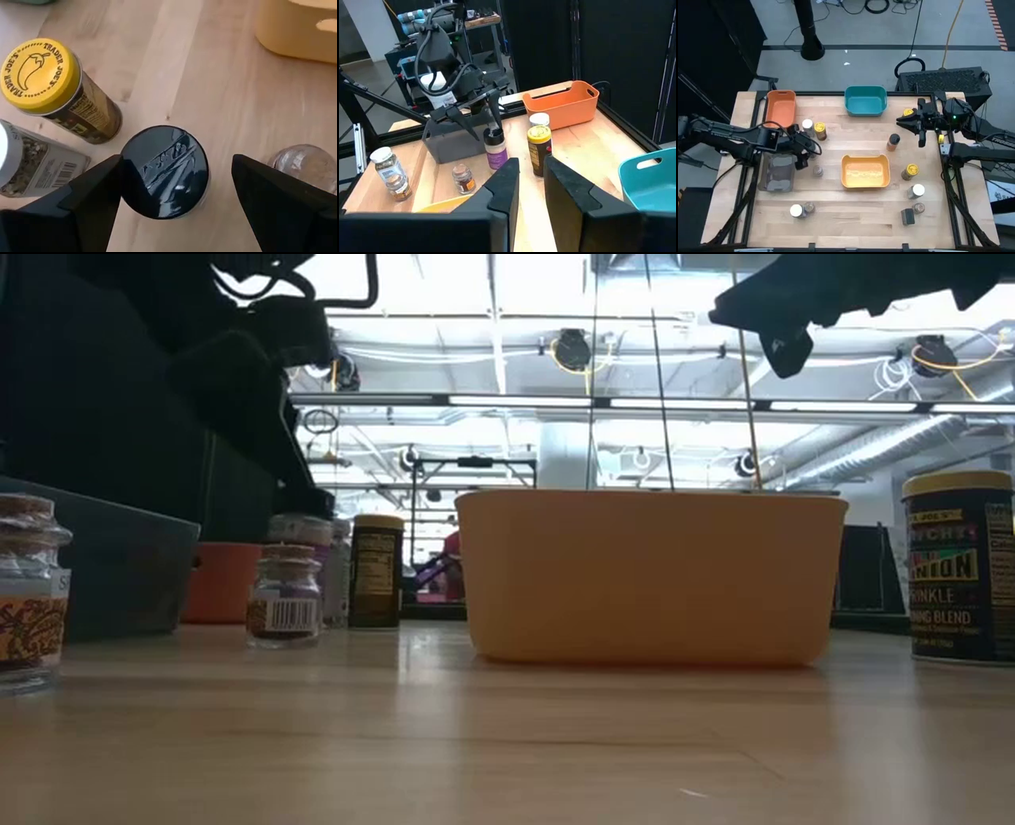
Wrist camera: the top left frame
[INFO] the point at x=189, y=206 camera depth: 101 mm
[INFO] range to the yellow-lidded jar at x=40, y=75: 128 mm
[INFO] the point at x=115, y=72 depth from viewpoint: 246 mm
[INFO] point-to-point distance the black-lidded jar at x=164, y=171–the yellow-lidded jar at x=40, y=75: 92 mm
[INFO] depth of the black-lidded jar at x=164, y=171: 106 mm
[INFO] which nearer the point at x=72, y=35 vs the point at x=82, y=91: the point at x=82, y=91
[INFO] sensor-to-point at x=18, y=14 distance: 278 mm
[INFO] camera range to the point at x=160, y=119: 228 mm
